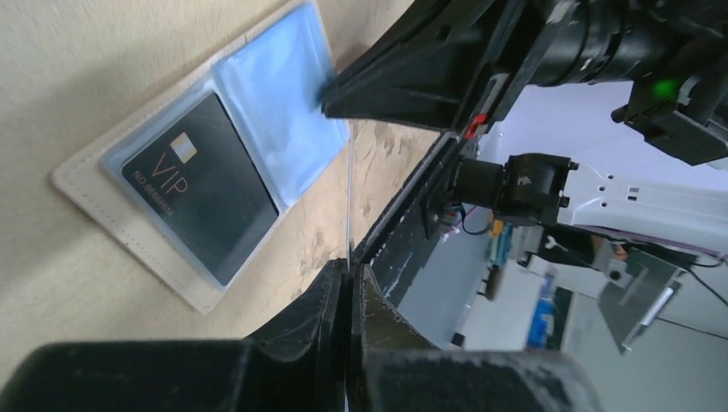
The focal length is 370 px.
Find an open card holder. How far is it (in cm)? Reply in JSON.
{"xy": [81, 176], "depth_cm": 13.3}
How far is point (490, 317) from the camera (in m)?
2.856
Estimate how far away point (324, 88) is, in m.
0.226
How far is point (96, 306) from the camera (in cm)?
15.0
